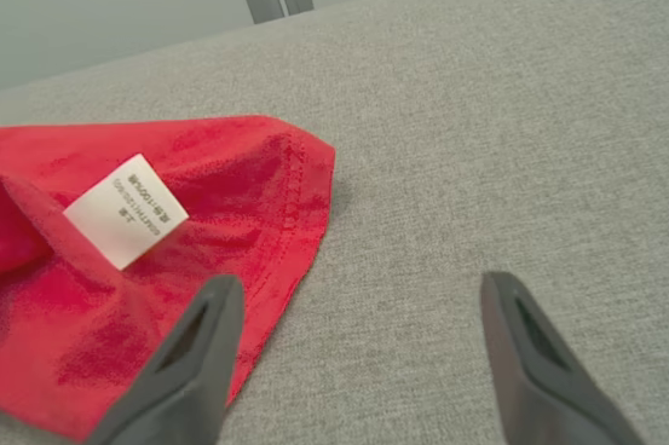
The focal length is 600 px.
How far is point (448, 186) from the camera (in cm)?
22.4
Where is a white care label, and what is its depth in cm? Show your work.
Location: (126, 213)
Edges: (90, 241), (163, 184)
Span in pixels = sqrt((163 - 90)^2 + (241 - 184)^2) = 93 px
Physical span: about 2.9 cm
Depth = focal length * physical span / span in pixels = 600 * 2.9 / 93 = 18.7 cm
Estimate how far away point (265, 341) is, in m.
0.19
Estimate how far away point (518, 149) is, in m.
0.23
